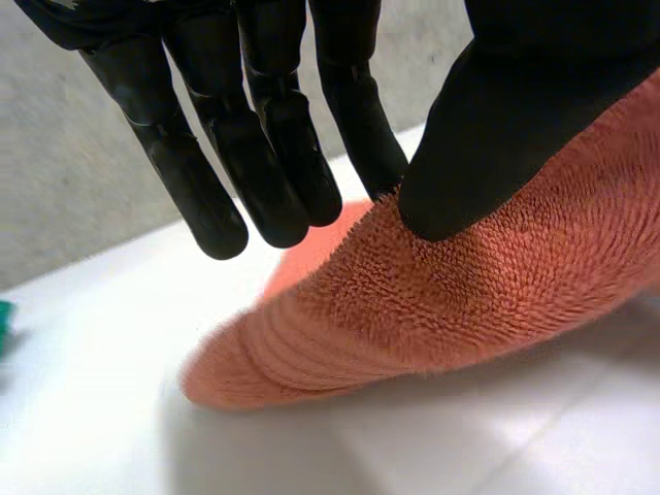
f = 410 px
Operator: Is the surface at (89, 303) located more distant from the camera compared to the surface at (91, 216)?
Robot: no
Operator: What distance is there between the surface at (284, 263) and the surface at (33, 438)? In millimeters, please.
Robot: about 171 mm
Operator: how far the surface at (107, 318) from the surface at (44, 371)
In millimeters, please.
Robot: about 59 mm
Operator: Where along the depth axis is the surface at (33, 438), counting from the camera? In millimeters, please.
Robot: about 190 mm
Operator: What's the camera depth reading for the surface at (107, 318)? In millimeters, please.
Robot: about 304 mm
Operator: Is the surface at (102, 306) less than 800 mm from the camera?
Robot: yes
Operator: quick q: the surface at (284, 263) under 140 mm from the cam?
Robot: no
Operator: From where this photo was taken, how far away is the surface at (44, 371)? In millimeters, please.
Robot: about 251 mm
